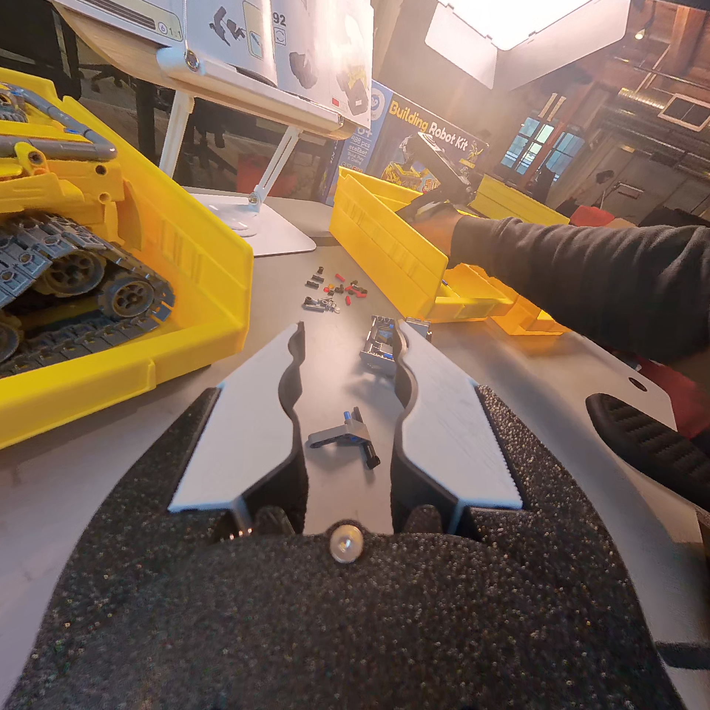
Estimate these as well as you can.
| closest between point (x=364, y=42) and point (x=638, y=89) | point (x=364, y=42) |
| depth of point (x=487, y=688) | 4 cm |
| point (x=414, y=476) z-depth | 7 cm |
